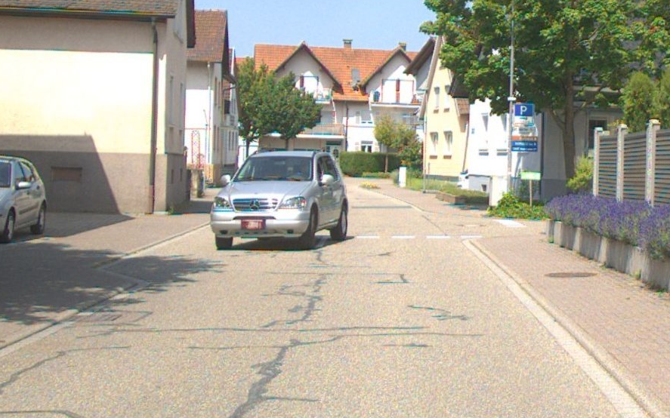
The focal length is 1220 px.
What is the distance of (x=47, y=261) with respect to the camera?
19455mm

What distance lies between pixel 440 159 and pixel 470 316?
6396 centimetres

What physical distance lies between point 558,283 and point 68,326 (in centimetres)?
640

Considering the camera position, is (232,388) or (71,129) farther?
(71,129)

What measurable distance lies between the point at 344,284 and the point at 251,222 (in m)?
5.93

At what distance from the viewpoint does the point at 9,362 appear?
10485mm

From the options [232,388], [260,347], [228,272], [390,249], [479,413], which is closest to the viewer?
[479,413]

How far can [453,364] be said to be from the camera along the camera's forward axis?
383 inches

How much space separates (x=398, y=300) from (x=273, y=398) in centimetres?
612

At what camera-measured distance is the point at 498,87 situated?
37238 mm

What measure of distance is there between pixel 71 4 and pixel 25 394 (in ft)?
89.2

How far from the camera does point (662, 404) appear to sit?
767cm

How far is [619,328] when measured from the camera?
11.4 metres

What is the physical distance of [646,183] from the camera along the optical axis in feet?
60.0

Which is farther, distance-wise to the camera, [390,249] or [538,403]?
[390,249]

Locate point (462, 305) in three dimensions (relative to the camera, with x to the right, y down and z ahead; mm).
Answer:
(1454, 1050, 13904)

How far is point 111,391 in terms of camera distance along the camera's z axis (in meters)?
8.79

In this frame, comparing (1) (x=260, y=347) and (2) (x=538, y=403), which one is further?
(1) (x=260, y=347)

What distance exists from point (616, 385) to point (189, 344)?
4.07 metres

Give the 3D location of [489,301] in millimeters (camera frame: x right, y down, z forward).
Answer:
(1817, 1047, 14329)

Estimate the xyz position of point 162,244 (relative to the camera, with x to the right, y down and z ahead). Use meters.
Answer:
(-3.35, 0.66, 24.67)

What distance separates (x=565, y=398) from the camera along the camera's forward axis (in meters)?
8.16

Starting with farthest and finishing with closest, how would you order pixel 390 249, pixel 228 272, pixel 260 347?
pixel 390 249, pixel 228 272, pixel 260 347
